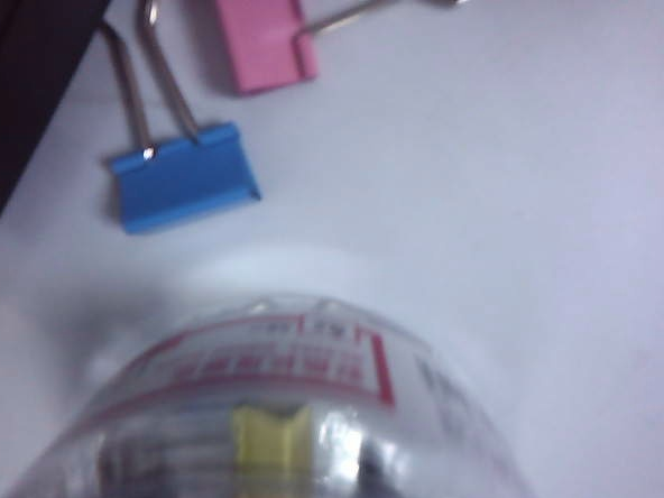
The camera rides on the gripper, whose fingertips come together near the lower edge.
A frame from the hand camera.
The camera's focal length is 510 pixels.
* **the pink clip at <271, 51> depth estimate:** 0.09 m
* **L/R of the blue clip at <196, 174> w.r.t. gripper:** left
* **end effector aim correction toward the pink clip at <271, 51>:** 0.00 m to the right, then 0.07 m up
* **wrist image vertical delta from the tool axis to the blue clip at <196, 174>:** 0.05 m up
